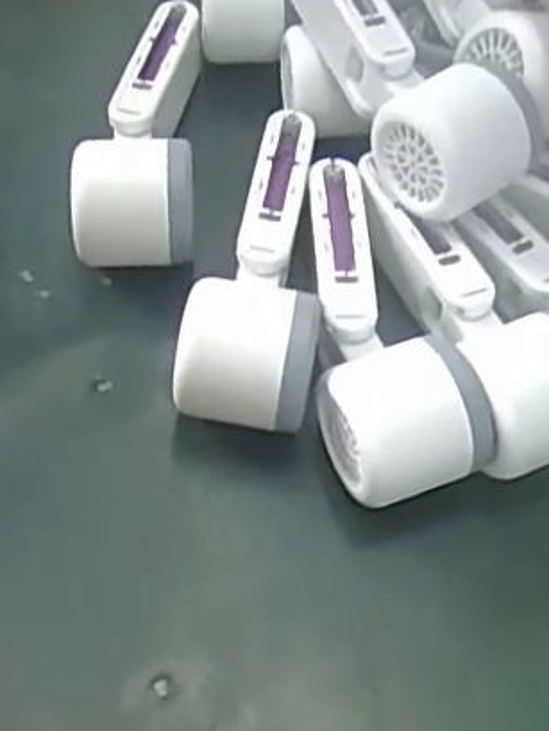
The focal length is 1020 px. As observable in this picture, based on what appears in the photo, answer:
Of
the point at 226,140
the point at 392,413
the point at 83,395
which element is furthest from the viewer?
the point at 226,140

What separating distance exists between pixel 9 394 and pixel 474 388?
0.201 metres

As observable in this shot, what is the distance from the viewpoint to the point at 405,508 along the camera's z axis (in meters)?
0.415

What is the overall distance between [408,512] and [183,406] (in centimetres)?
10.0

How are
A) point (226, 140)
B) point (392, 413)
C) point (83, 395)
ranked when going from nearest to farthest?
point (392, 413) → point (83, 395) → point (226, 140)

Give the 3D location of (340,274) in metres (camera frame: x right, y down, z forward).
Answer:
(0.028, -0.039, 0.436)

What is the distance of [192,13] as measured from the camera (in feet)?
1.723

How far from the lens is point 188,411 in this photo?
0.422 meters

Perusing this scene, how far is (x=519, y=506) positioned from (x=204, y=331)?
148 mm

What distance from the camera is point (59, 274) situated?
0.470 metres

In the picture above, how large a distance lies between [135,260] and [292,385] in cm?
11.0

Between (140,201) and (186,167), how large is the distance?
2.7 centimetres

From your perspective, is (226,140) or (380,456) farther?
(226,140)

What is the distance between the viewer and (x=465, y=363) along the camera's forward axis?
1.324ft

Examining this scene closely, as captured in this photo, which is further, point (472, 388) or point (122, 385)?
point (122, 385)

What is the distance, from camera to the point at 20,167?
0.496 meters

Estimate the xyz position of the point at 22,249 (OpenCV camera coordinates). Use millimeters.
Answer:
(-120, -55, 480)

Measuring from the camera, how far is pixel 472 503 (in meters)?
0.420

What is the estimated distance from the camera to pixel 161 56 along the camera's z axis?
50.4 cm

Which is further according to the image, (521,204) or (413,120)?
(521,204)

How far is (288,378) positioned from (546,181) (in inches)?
6.54

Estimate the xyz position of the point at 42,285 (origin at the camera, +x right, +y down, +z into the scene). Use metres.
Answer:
(-0.108, -0.038, 0.472)

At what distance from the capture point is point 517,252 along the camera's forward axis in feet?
1.466
